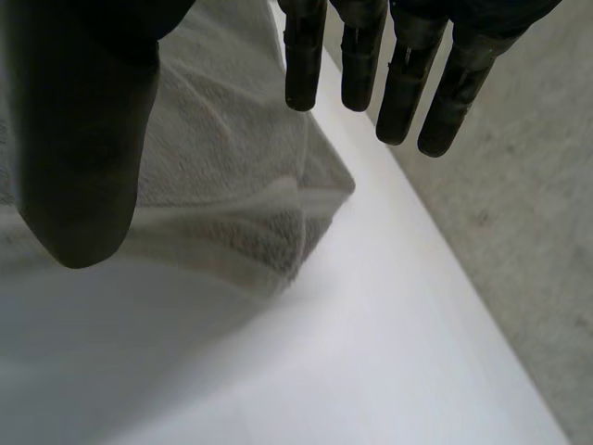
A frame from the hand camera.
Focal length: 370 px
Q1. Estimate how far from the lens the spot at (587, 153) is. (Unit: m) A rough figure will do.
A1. 0.53

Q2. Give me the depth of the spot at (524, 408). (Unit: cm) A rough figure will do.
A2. 48

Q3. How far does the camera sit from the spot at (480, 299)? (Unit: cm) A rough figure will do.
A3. 61

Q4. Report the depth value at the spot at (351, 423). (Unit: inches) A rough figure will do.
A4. 10

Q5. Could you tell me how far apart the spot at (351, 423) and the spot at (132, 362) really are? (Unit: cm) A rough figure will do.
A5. 15

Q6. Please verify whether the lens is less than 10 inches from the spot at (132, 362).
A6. yes

